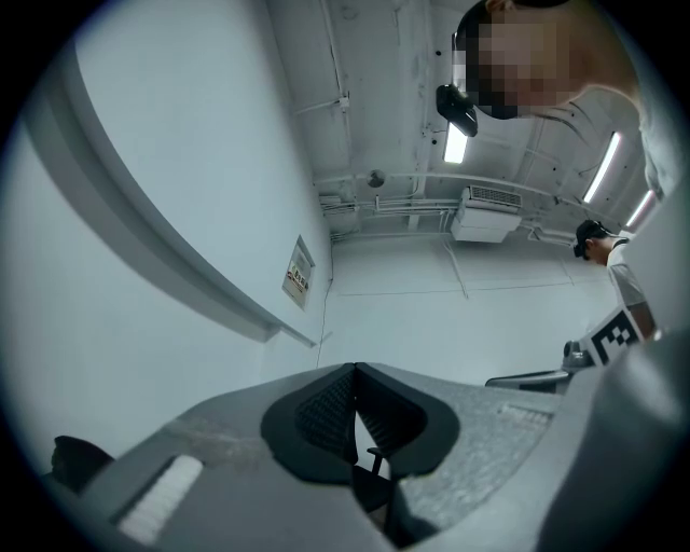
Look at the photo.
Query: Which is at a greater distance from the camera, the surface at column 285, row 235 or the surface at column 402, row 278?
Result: surface at column 402, row 278
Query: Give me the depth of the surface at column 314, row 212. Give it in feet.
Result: 5.5
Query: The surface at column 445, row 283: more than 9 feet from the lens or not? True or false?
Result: False.
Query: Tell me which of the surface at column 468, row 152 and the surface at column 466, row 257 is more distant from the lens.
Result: surface at column 466, row 257
